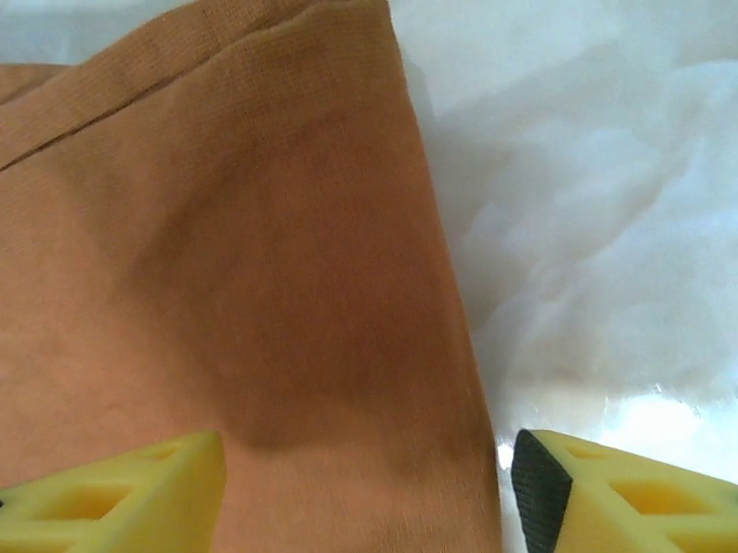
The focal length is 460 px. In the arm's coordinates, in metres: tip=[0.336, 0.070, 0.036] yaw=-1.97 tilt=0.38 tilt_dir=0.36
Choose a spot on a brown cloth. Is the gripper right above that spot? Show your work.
Brown cloth: pixel (224, 256)
Going straight down, the gripper lands at: (388, 419)
Offset right in the image ≈ -0.039 m
Offset up in the image ≈ 0.038 m
Image right, in the arm's axes = (cos(yaw), sin(yaw)) = (cos(-1.97), sin(-1.97)) = (-0.389, -0.921)
Image up, in the arm's axes = (-sin(yaw), cos(yaw)) = (0.921, -0.389)
Move = offset right · image right + offset up · image up = -0.039 · (-0.389, -0.921) + 0.038 · (0.921, -0.389) = (0.050, 0.021) m
New position = tip + move = (0.336, 0.070) + (0.050, 0.021) = (0.386, 0.091) m
Length of the move = √(0.050² + 0.021²) = 0.054 m
Lined up (within 0.02 m)? 0.054 ≥ 0.02, so no
